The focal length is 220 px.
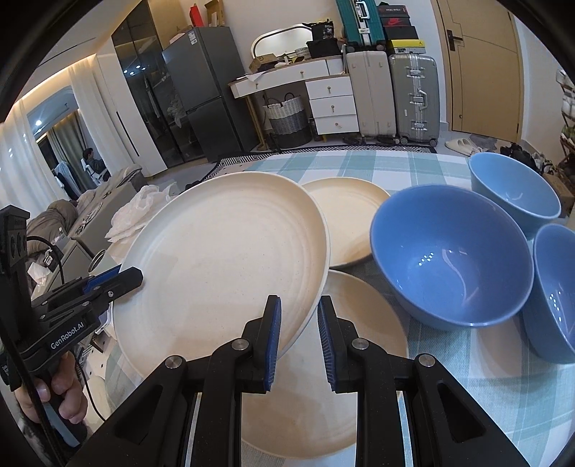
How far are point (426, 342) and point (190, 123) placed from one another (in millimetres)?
2741

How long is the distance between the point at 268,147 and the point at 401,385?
241.9cm

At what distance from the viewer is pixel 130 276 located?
16.3 cm

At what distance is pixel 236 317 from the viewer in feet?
0.50

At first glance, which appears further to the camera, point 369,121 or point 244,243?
point 369,121

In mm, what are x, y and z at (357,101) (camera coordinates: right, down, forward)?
(500, -1221, 1495)

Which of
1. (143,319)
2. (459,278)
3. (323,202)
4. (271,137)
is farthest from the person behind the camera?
(271,137)

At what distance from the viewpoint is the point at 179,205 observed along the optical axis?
0.704ft

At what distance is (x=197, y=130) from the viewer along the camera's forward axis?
2082mm

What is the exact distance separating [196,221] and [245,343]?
17.2cm

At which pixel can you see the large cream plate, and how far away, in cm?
(223,259), 18.4 cm

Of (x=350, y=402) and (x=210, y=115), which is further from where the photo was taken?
(x=210, y=115)

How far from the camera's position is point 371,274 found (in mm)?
269

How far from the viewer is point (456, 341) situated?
0.19 meters

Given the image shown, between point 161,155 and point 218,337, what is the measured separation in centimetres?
349.3

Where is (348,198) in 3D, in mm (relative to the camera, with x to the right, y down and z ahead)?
(93, -89, 387)

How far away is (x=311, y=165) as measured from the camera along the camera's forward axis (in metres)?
0.55

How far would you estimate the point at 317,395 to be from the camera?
176 mm
